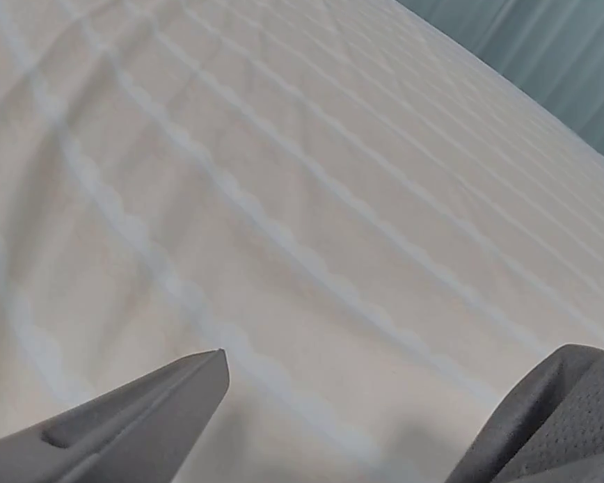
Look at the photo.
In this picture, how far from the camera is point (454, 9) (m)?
about 1.105 metres

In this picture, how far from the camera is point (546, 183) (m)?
about 0.476 metres

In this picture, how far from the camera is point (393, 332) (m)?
about 0.232 metres

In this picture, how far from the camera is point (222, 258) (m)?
about 0.226 metres

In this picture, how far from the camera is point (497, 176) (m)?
about 0.426 metres

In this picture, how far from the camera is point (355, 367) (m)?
about 0.208 metres

